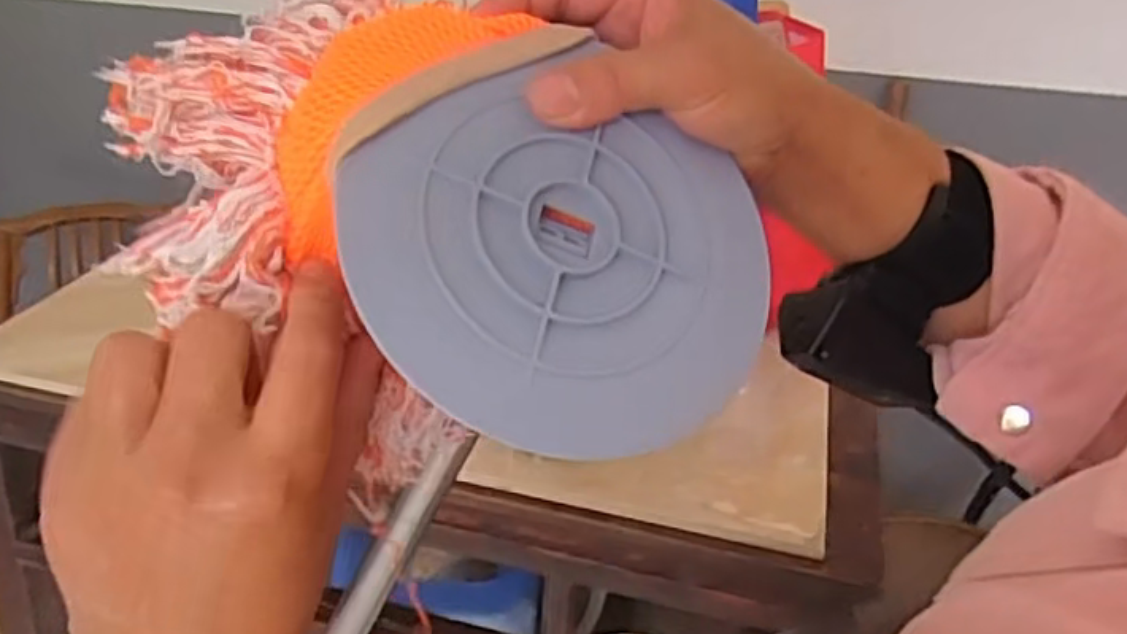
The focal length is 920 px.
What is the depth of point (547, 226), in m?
0.289
